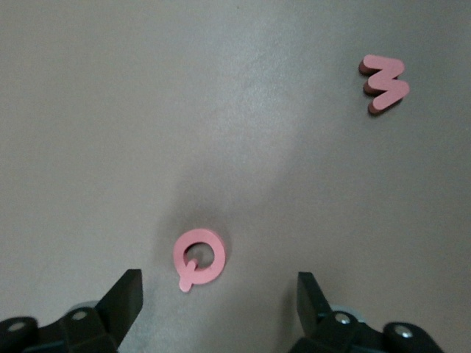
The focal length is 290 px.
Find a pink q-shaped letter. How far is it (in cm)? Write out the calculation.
Location: (192, 275)
Edges: (193, 229), (205, 283)
Size in the image = √((205 - 193)² + (283 - 229)²) = 55 px
Real size ≈ 3.3 cm
Depth = focal length · real size / size in the image = 290 · 3.3 / 55 = 17.4 cm
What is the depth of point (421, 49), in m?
0.186
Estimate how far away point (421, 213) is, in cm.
17.6
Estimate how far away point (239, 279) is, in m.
0.177
